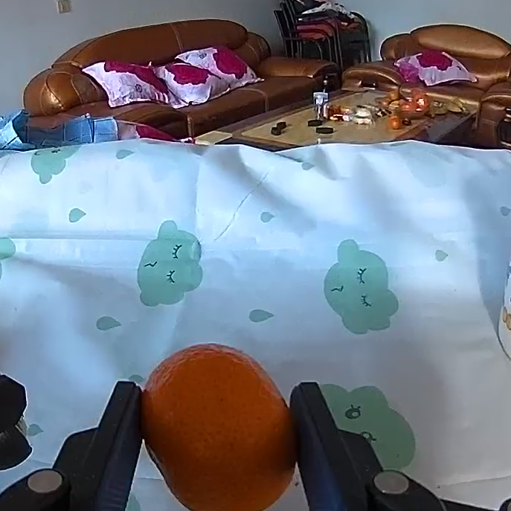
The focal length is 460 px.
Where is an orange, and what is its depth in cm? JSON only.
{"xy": [218, 431], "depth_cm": 9.9}
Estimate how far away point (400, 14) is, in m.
3.296
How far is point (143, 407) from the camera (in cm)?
11.0
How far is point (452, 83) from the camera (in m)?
2.659
